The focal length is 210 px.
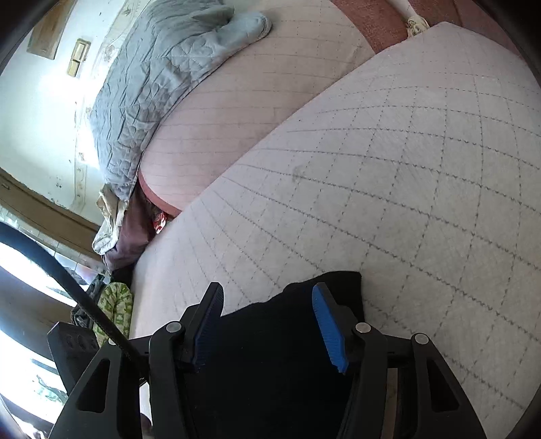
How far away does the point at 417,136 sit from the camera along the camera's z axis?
0.128 m

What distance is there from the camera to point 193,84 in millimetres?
306

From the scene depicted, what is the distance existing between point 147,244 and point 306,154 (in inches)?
25.86

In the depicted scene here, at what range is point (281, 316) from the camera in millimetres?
152

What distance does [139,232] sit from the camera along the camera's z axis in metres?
0.608

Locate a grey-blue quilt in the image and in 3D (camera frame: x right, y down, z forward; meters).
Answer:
[162,78], at (-0.196, -0.288, 0.270)

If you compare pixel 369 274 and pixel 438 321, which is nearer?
pixel 438 321

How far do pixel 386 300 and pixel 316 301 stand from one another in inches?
1.87

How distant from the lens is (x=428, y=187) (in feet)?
0.370

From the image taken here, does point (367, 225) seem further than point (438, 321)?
Yes

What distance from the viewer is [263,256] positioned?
0.705 ft

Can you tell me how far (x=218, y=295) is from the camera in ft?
0.359

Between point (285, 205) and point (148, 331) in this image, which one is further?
point (148, 331)

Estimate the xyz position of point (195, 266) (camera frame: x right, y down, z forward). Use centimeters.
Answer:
(-11.9, 5.5, 32.7)

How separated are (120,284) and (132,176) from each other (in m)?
0.406

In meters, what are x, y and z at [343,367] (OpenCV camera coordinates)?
(0.028, 0.050, 0.063)

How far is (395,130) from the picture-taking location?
14.7 centimetres

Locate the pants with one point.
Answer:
(270,343)

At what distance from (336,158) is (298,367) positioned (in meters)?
0.187
